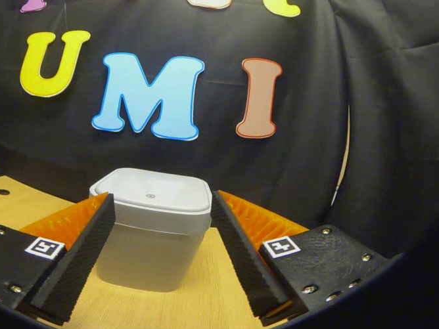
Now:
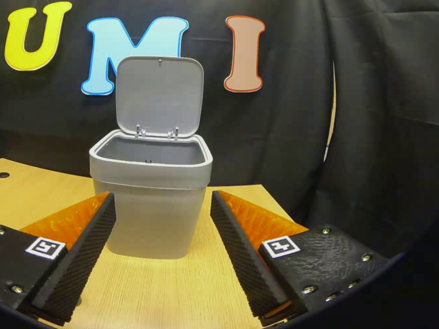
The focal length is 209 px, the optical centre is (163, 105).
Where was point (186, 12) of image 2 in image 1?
[203, 52]
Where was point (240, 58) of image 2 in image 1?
[255, 104]
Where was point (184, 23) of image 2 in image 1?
[200, 65]
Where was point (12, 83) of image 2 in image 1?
[25, 106]
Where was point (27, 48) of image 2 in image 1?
[42, 74]
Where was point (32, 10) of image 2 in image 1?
[51, 36]
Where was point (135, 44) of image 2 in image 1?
[149, 83]
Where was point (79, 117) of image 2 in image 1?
[87, 150]
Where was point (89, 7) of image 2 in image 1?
[107, 39]
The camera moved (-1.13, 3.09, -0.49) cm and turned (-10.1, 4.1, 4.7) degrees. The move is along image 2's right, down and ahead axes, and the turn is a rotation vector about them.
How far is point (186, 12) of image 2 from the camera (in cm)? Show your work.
Same point in image 1: (203, 52)
Lens distortion: too large to triangulate
Estimated depth ≈ 64.4 cm
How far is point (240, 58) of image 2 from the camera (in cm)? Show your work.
Same point in image 1: (255, 104)
Lens distortion: too large to triangulate
Estimated depth ≈ 66.7 cm
